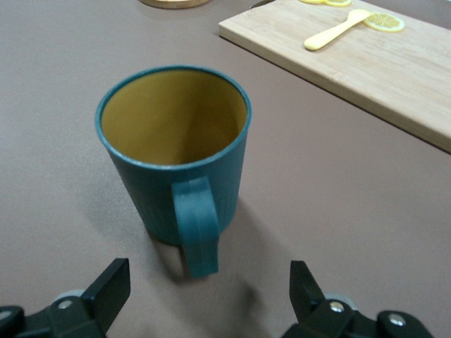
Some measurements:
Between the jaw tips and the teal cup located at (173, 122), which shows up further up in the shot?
The teal cup located at (173, 122).
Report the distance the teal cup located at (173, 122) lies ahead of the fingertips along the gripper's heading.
4.6 centimetres.
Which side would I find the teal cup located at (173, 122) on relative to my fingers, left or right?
Left.
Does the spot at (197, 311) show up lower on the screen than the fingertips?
Yes.
